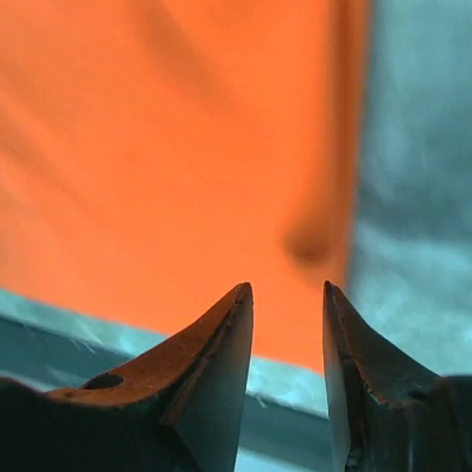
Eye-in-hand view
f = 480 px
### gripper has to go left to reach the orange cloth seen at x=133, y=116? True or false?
True.

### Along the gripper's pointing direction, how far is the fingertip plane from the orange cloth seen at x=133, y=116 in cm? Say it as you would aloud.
Four centimetres.

